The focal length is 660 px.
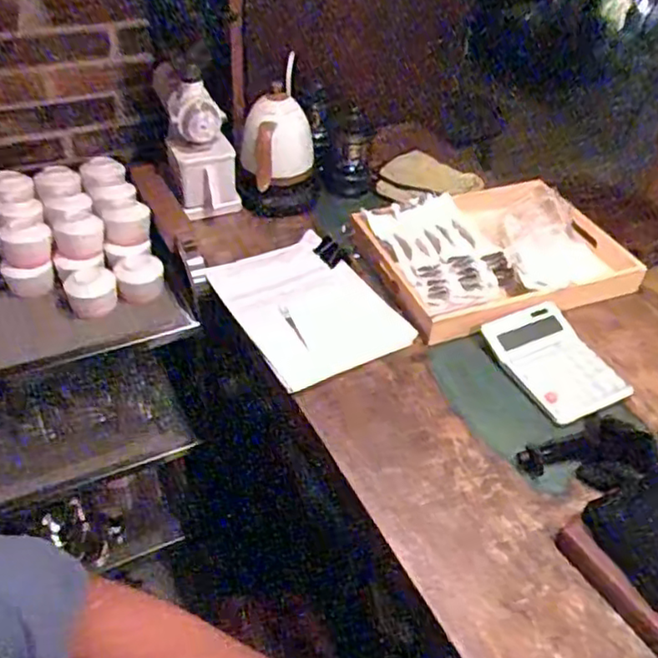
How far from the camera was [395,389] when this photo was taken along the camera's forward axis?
0.92 meters

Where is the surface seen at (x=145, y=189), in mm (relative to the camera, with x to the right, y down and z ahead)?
(-355, -269, 1279)

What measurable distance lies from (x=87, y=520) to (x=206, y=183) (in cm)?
65.3

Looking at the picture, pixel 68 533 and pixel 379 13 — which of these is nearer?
pixel 379 13

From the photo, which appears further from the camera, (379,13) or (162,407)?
(162,407)

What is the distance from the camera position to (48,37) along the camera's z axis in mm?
1114

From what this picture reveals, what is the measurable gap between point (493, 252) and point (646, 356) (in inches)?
10.75

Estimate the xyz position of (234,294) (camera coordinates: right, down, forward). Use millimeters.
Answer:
(-150, -55, 1049)

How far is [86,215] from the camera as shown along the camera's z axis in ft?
3.72

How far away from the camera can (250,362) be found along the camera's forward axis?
110.0cm

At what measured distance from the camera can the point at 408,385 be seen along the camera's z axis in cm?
91.9

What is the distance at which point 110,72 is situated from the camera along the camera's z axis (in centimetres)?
114.3

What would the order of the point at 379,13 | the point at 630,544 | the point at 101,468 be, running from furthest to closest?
1. the point at 101,468
2. the point at 379,13
3. the point at 630,544

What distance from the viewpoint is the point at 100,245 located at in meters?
1.15

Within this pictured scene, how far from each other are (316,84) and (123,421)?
67.0cm

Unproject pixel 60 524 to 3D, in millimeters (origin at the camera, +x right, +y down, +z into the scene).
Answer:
(-478, 349, 1177)

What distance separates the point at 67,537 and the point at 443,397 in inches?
29.09

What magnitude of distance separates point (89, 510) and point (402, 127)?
2.984 ft

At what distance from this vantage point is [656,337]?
1.00 metres

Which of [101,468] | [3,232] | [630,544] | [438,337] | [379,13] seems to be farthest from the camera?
[101,468]

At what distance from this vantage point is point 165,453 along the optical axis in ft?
3.97

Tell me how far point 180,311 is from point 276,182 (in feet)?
1.02
